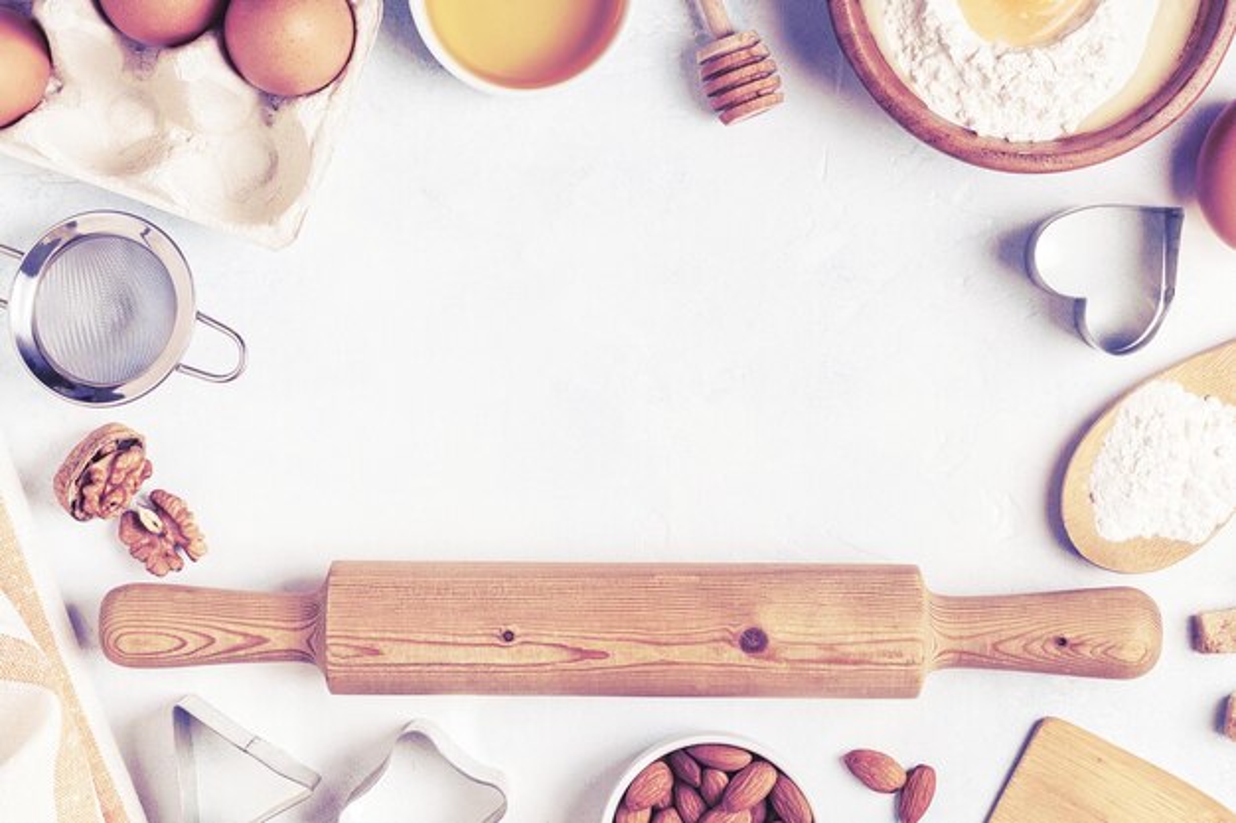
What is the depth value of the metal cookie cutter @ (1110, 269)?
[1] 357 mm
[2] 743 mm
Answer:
[2] 743 mm
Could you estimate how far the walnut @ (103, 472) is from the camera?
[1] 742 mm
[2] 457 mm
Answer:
[1] 742 mm
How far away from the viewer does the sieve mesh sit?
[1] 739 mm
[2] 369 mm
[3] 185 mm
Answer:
[1] 739 mm
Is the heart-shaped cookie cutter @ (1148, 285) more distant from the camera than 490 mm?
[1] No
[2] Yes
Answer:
[2] Yes
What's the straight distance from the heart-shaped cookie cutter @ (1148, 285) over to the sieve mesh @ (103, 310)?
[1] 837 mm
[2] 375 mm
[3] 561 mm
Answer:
[2] 375 mm
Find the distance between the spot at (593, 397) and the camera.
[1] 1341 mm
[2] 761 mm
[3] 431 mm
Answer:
[2] 761 mm
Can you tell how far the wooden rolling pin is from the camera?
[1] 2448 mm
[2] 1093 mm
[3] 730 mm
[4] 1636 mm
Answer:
[3] 730 mm
